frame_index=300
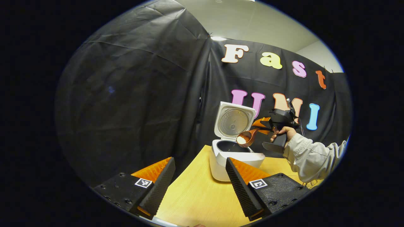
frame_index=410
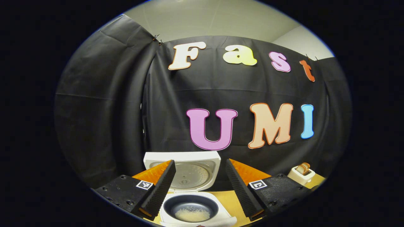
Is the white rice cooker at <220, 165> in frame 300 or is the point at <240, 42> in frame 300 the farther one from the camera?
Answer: The point at <240, 42> in frame 300.
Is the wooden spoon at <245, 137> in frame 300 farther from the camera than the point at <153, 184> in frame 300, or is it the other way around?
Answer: The wooden spoon at <245, 137> in frame 300.
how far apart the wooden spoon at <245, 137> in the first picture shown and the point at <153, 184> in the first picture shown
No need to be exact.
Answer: 372 millimeters.
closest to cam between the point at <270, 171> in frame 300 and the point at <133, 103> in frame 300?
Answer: The point at <133, 103> in frame 300.
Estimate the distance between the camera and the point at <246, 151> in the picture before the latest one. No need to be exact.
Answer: 517 millimeters.
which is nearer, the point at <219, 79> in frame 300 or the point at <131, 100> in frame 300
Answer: The point at <131, 100> in frame 300.
